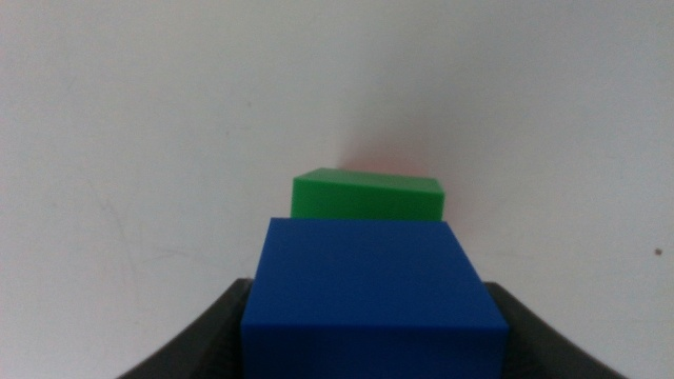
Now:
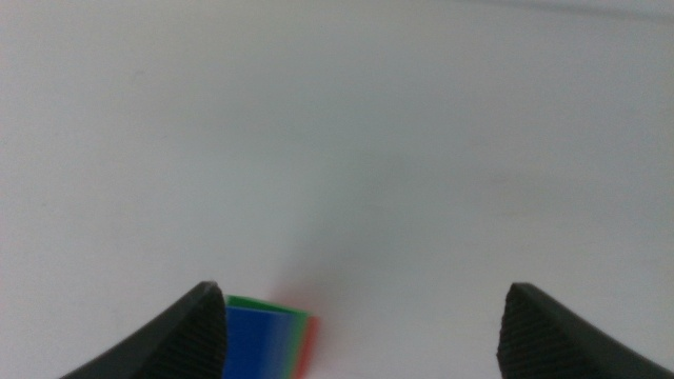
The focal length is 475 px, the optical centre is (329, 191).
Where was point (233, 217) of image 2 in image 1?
[248, 17]
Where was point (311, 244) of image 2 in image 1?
[393, 44]
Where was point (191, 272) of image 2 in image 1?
[199, 122]
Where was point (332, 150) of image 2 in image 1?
out of view
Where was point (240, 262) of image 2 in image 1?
[277, 94]
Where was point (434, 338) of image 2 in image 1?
[624, 167]
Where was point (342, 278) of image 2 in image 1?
[457, 93]
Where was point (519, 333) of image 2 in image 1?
on the gripper
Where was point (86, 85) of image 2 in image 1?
out of view
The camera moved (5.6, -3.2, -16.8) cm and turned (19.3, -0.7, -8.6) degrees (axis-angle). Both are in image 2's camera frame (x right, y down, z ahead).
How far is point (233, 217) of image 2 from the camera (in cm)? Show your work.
Match in image 1: (248, 17)
Lens distortion: small
Corrected for the turn = (248, 17) rotated by (-19.3, 0.7, 8.6) degrees = (273, 175)
Parallax in y = 175 - 217 = -42 px
Pixels from centre = 175 - 191 = -16 px
Depth = (focal length * move down - pixels from centre * move ahead) / parallax = (475 * (-3.2) - (-16) * (-16.8)) / (-42) = (-1520 - 268.8) / (-42) = -1788.8 / (-42) = 42.6 cm
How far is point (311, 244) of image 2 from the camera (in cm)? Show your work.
Match in image 1: (393, 44)
Lens distortion: small
Corrected for the turn = (393, 44) rotated by (-19.3, 0.7, 8.6) degrees = (405, 219)
Parallax in x = 405 - 311 = 94 px
Pixels from centre = 405 - 329 = 76 px
Depth = (focal length * move right - pixels from centre * move ahead) / parallax = (475 * 5.6 - 76 * (-16.8)) / 94 = (2660 - (-1276.8)) / 94 = 3936.8 / 94 = 41.9 cm
